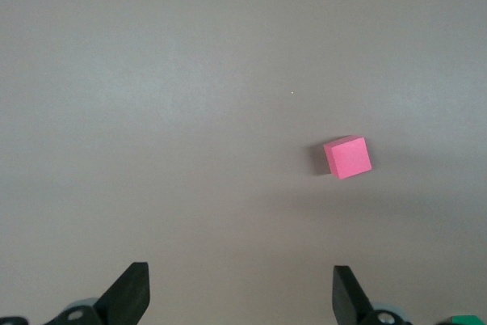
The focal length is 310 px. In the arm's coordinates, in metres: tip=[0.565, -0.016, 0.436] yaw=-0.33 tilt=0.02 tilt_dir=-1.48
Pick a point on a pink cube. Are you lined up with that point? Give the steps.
Pink cube: at (347, 153)
Where the gripper would land: (254, 172)
Error right in the picture ~ 0.164 m
Error up in the picture ~ 0.037 m
Picture right, in the arm's axes = (cos(yaw), sin(yaw)) = (cos(-0.33), sin(-0.33)) = (0.946, -0.324)
Picture up, in the arm's axes = (-sin(yaw), cos(yaw)) = (0.324, 0.946)
Move = error right * picture right + error up * picture up = 0.164 * (0.946, -0.324) + 0.037 * (0.324, 0.946) = (0.167, -0.018) m
Target = tip + move = (0.565, -0.016) + (0.167, -0.018) = (0.732, -0.034) m
Distance to move = sqrt(0.167**2 + (-0.018)**2) = 0.168 m
Lined up (within 0.02 m)? 0.168 >= 0.02, so no
